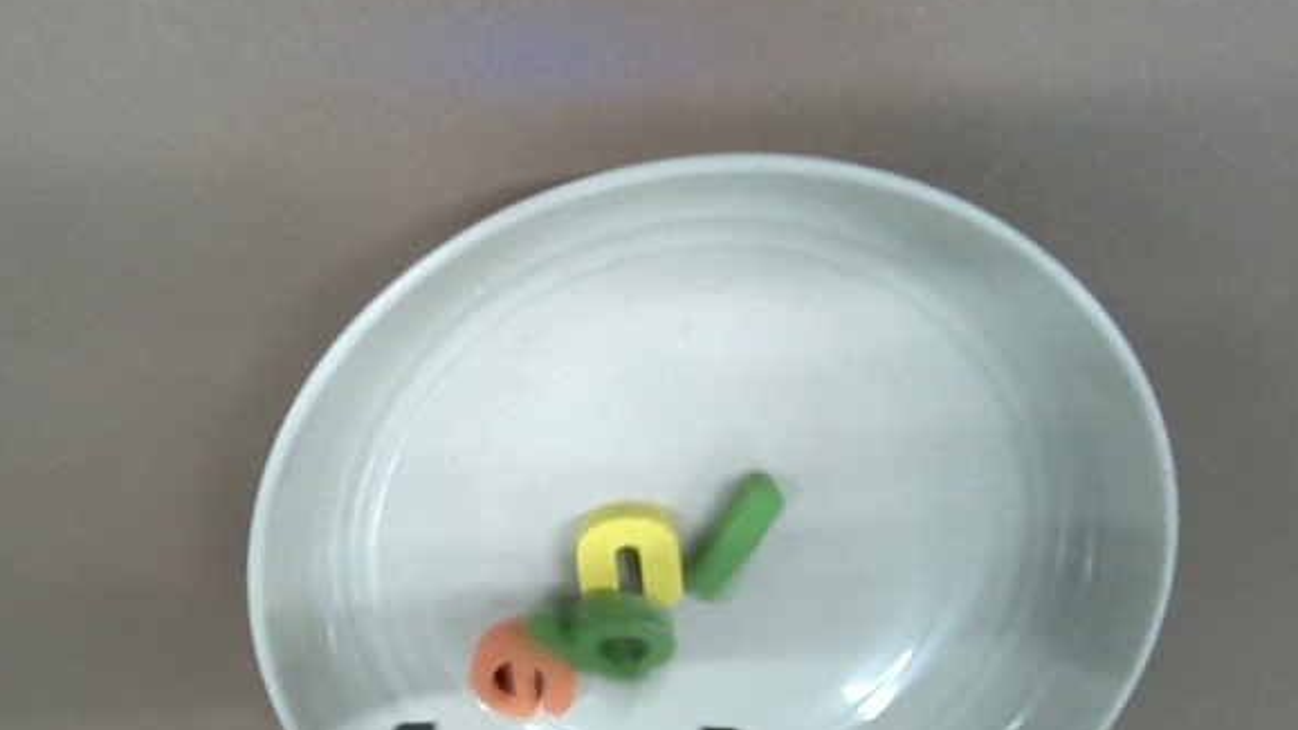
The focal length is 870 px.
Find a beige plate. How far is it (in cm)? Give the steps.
Position in the image: (962, 481)
Endpoints: (264, 674), (1155, 402)
Span in the image = √((1155 − 264)² + (674 − 402)²) = 932 px
True span ≈ 19.2 cm
Depth = focal length × true span / span in the image = 870 × 19.2 / 932 = 17.9 cm
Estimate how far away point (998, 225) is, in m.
0.157
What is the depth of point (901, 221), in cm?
16.2
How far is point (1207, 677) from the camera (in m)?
0.235
